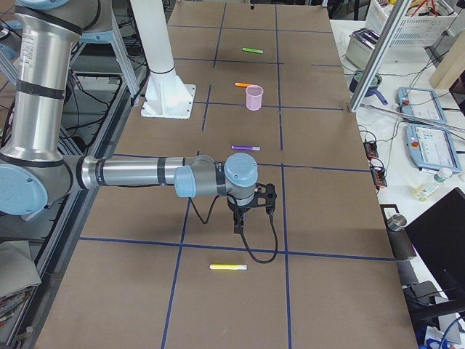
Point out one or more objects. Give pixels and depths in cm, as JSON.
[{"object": "green highlighter pen", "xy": [248, 49], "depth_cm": 177.8}, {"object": "yellow highlighter pen", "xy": [234, 267], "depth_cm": 97.0}, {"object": "orange highlighter pen", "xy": [237, 83], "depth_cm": 157.3}, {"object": "small steel cup", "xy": [397, 222], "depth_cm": 109.0}, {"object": "black monitor", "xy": [437, 233], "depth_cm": 85.7}, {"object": "pink translucent pen holder", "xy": [253, 96], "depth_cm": 139.5}]
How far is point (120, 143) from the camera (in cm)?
131.2
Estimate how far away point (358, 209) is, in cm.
111.6
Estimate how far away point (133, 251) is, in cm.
101.0
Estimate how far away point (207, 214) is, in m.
1.10
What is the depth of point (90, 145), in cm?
224.8
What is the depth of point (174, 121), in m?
1.40
